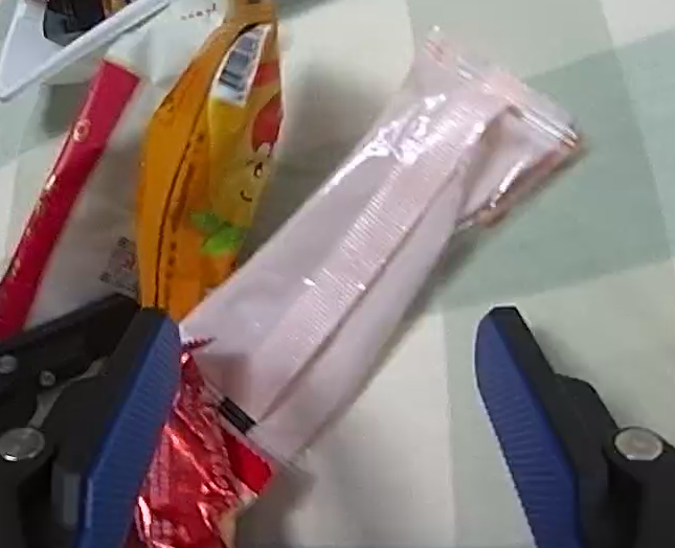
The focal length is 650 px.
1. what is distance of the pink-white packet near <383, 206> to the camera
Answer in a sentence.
Seen from the camera, the pink-white packet near <383, 206> lies at a depth of 144 millimeters.
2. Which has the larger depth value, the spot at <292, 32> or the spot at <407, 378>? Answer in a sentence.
Of the two, the spot at <292, 32> and the spot at <407, 378>, the farther is the spot at <292, 32>.
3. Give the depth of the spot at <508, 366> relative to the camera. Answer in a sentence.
The distance from the camera to the spot at <508, 366> is 98 millimeters.
